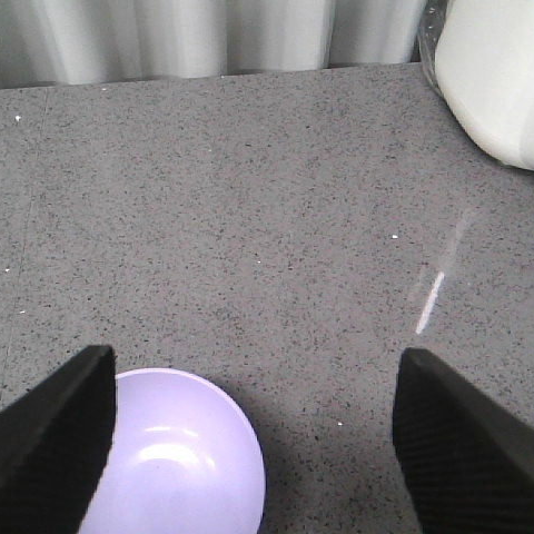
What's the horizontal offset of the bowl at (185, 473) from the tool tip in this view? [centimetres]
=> The left/right displacement of the bowl at (185, 473) relative to the tool tip is 4.6 centimetres to the left.
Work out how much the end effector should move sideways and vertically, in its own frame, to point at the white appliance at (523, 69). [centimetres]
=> To line the gripper up with the white appliance at (523, 69) in its own frame, it should move 21.4 centimetres to the right and 4.5 centimetres up.
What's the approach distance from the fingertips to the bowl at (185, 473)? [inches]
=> Counting only the direction the gripper points, the bowl at (185, 473) is ahead of the jaw tips by 6.9 inches.
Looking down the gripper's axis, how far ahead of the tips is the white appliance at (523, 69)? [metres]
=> The forward distance from the fingertips along the gripper's axis to the white appliance at (523, 69) is 0.364 metres.
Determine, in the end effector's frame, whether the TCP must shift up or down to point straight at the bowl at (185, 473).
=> In the gripper's own frame, pointing straight at the bowl at (185, 473) requires the gripper to move down.
